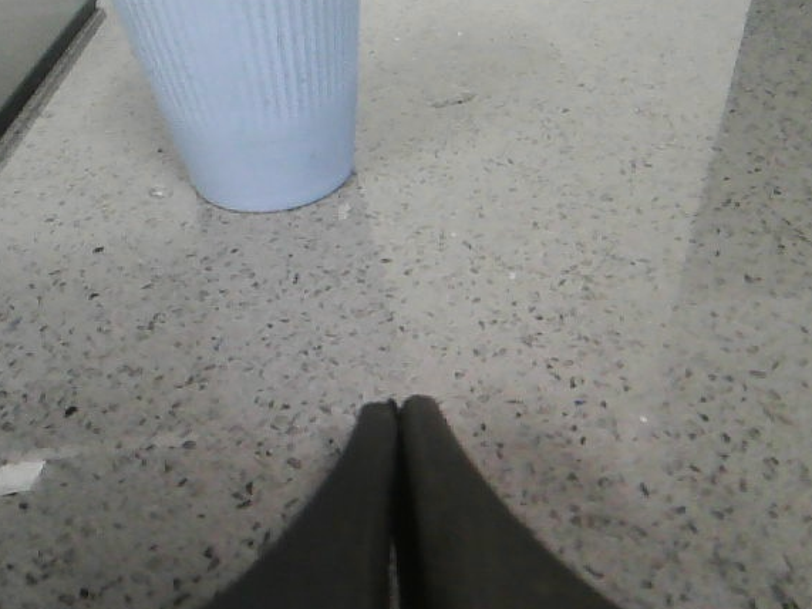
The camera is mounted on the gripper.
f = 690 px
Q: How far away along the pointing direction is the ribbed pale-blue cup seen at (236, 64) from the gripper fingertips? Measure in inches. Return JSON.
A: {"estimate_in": 3.9}
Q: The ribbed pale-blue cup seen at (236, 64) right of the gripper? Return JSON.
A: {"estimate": false}
